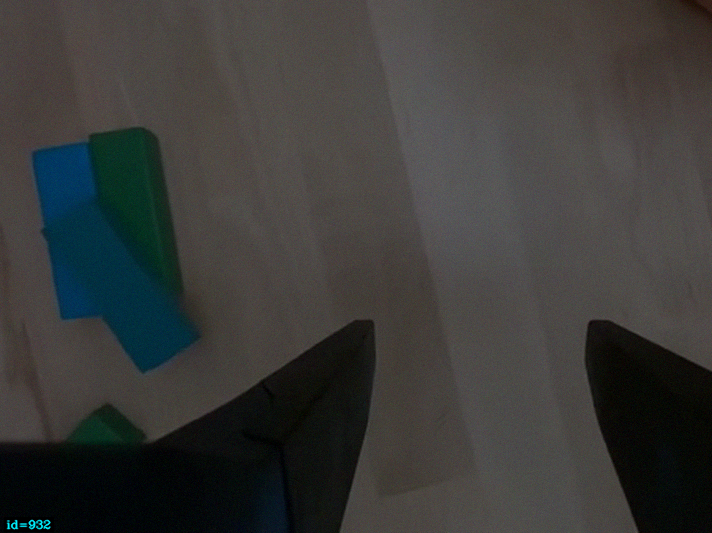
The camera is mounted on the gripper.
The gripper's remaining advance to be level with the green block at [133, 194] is 11.8 cm.
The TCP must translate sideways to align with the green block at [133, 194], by 14.0 cm to the left.
